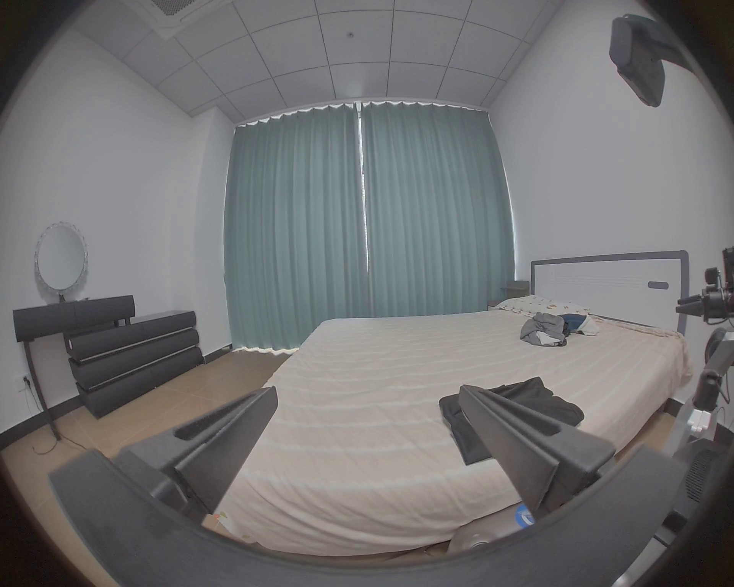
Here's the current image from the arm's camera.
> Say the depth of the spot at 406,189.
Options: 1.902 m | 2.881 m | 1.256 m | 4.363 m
1.902 m
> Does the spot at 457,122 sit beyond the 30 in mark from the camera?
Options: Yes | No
Yes
